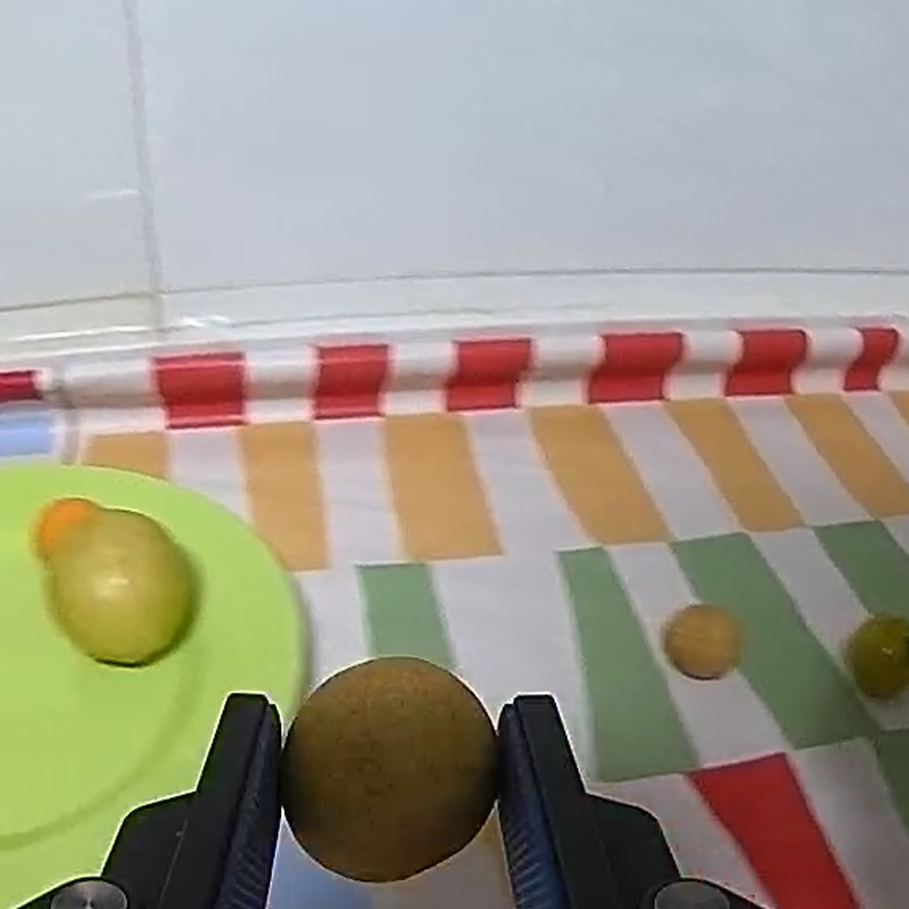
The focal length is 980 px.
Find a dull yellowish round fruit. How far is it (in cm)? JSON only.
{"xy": [394, 746], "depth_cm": 11.1}
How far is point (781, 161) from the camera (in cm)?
44.5
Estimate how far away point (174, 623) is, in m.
0.319
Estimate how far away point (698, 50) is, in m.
0.409
